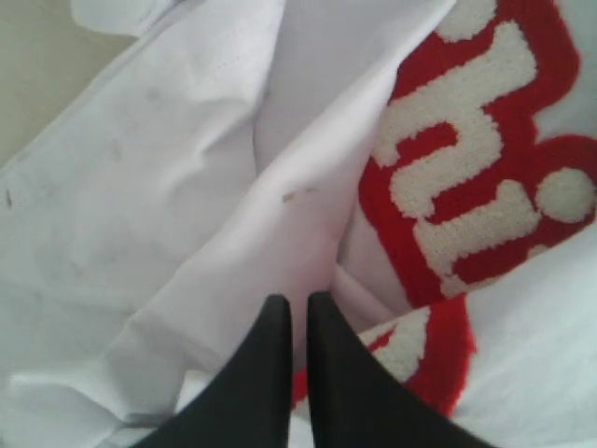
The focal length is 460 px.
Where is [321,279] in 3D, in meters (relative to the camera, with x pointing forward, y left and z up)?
(0.194, -0.010, -0.032)

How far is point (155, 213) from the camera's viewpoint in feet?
0.69

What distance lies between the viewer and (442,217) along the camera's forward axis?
0.18 meters

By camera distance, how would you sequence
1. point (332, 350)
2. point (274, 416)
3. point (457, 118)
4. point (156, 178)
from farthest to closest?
point (156, 178) → point (457, 118) → point (332, 350) → point (274, 416)

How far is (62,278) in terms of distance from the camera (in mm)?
230

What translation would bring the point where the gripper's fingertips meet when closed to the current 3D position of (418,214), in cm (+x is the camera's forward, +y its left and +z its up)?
(6.2, -4.6, 3.0)

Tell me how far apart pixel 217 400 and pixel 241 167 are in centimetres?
13.9

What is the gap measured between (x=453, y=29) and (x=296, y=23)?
60 mm

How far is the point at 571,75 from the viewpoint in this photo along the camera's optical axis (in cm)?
15.9

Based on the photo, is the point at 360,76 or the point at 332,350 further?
the point at 360,76

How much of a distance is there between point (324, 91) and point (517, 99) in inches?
2.78

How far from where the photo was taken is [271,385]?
0.251 ft

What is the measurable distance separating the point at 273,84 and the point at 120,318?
0.441 feet

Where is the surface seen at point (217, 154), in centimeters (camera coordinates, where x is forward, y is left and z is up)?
(20.2, 3.5, 2.2)

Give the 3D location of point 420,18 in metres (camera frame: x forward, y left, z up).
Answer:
(0.166, -0.044, 0.067)

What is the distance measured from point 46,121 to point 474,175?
193 mm

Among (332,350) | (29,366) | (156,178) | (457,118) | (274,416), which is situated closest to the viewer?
(274,416)

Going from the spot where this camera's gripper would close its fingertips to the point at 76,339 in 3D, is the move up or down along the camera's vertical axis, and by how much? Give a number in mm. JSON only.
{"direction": "down", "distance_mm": 35}

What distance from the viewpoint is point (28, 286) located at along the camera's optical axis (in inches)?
9.38

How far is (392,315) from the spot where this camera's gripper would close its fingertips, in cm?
8.3

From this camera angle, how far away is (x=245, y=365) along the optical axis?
0.08m

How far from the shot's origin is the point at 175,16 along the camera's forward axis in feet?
0.64

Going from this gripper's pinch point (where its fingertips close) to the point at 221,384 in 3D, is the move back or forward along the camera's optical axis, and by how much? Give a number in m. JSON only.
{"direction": "back", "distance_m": 0.043}

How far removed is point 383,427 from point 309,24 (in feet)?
0.51

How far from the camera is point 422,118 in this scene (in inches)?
6.90

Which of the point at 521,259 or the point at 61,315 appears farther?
the point at 61,315
